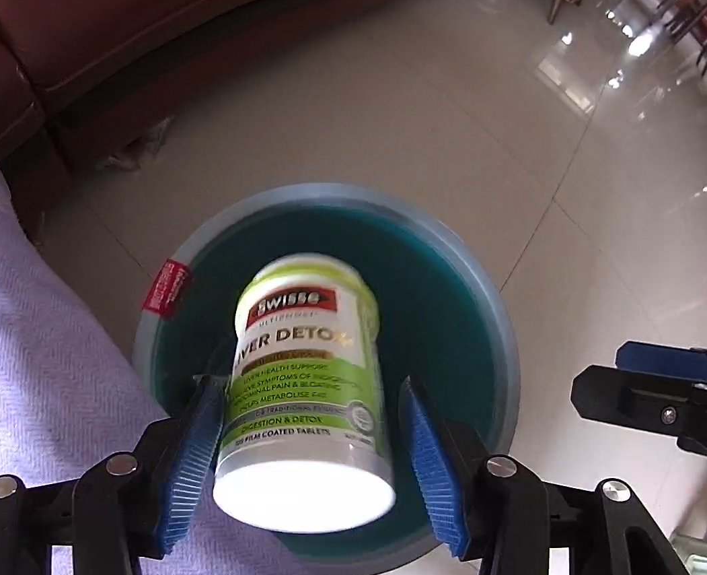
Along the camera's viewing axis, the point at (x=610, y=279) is 93.9 centimetres out.
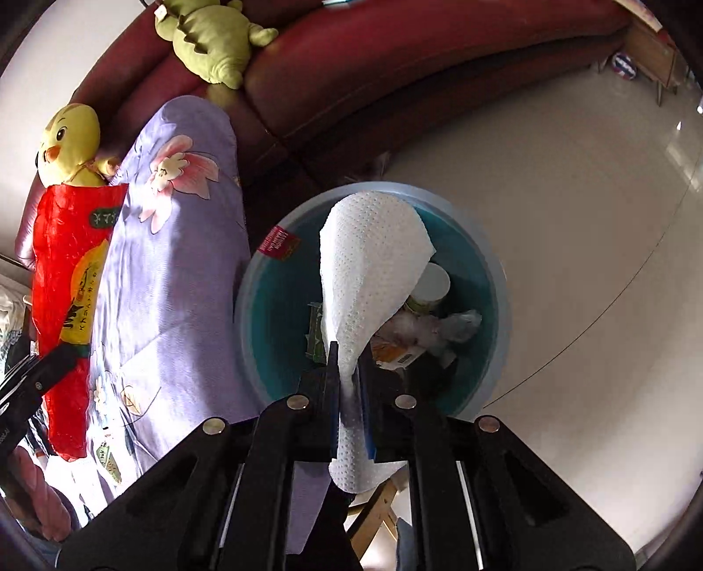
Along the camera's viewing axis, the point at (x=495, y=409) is 48.2 centimetres out.
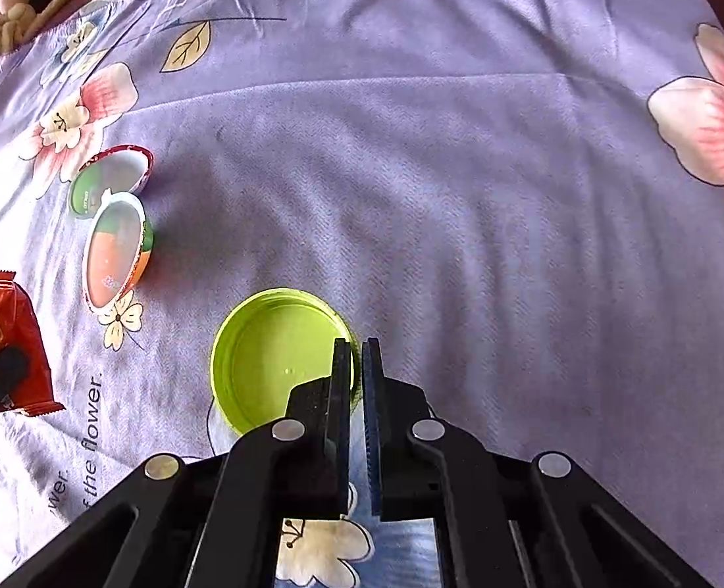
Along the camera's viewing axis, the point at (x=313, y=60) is 22.7 centimetres out.
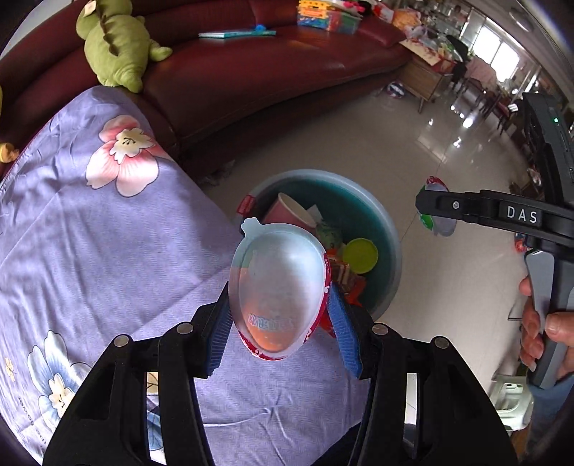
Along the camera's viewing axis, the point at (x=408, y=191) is 92.3 centimetres out.
